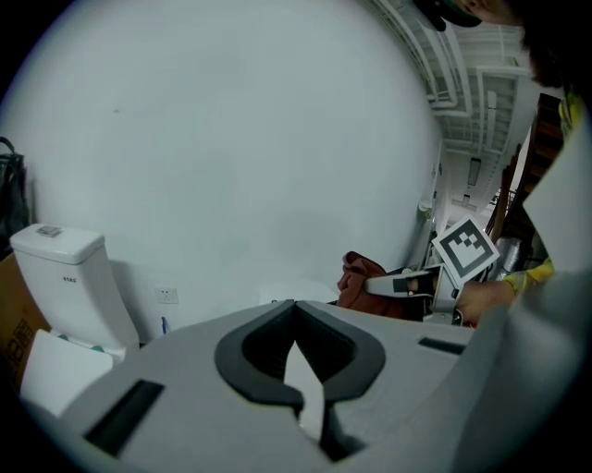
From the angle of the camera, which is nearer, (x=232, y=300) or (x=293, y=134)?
(x=293, y=134)

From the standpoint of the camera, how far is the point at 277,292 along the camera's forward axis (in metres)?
0.503

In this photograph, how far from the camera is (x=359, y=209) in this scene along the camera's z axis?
28.55 inches

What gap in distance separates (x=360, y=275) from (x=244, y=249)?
403 millimetres

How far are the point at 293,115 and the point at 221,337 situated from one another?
58.5 cm

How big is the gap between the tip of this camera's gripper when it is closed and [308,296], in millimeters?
454

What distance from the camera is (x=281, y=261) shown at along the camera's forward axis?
59.5 cm

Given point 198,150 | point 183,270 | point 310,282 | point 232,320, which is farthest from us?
point 310,282

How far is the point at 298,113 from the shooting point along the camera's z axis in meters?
0.403

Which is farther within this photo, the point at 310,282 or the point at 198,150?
the point at 310,282

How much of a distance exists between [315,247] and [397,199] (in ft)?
2.683

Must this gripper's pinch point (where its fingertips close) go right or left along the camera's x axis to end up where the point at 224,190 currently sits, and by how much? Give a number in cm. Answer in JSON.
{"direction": "left", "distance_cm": 22.3}

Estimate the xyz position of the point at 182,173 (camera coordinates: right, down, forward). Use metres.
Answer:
(-0.317, -0.178, 0.317)

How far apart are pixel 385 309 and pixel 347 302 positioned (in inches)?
2.47

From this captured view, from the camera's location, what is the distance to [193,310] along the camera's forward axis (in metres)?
0.468

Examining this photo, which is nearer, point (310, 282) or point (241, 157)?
point (241, 157)

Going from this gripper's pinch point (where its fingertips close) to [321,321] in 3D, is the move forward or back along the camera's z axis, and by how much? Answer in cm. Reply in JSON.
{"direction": "back", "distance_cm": 3.4}

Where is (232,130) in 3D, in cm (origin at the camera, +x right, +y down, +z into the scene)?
(-18.2, -31.3, 33.9)

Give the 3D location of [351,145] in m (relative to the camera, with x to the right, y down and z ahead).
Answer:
(0.270, -0.420, 0.558)

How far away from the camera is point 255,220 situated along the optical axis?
0.478 metres

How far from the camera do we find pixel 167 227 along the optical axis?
1.125 ft

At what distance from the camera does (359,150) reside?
58.8 centimetres

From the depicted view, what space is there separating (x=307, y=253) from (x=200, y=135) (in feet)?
1.990

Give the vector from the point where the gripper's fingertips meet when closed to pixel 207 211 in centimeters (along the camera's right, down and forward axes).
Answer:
(-27.5, -12.9, 28.1)

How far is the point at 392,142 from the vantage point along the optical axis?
69.6 cm

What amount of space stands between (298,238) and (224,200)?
0.326 metres

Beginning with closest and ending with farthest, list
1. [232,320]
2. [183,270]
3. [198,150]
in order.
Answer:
[232,320]
[198,150]
[183,270]
